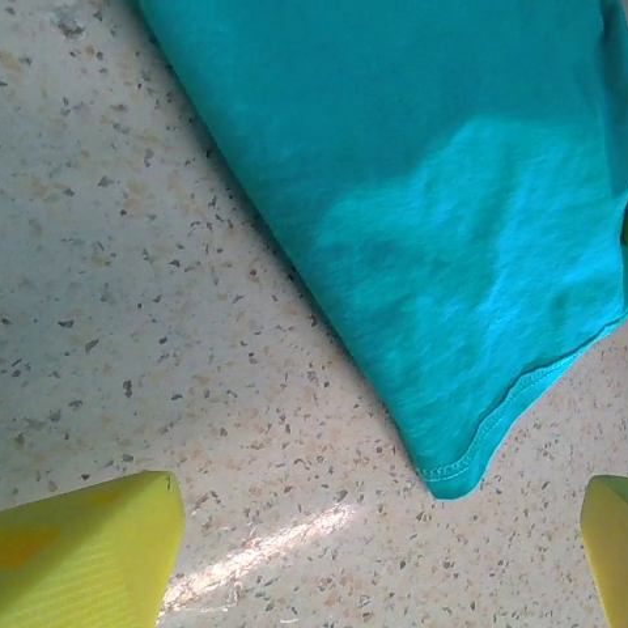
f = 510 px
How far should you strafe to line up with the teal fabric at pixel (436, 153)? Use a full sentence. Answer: The left-right offset of the teal fabric with respect to the end effector is 1.7 cm right.
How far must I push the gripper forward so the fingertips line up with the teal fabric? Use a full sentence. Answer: In the pointing direction, the distance still to close between the jaws and the teal fabric is 10.2 cm.
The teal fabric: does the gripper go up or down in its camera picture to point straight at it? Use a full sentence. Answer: For the jaws to point directly at the teal fabric, the camera frame direction is up.
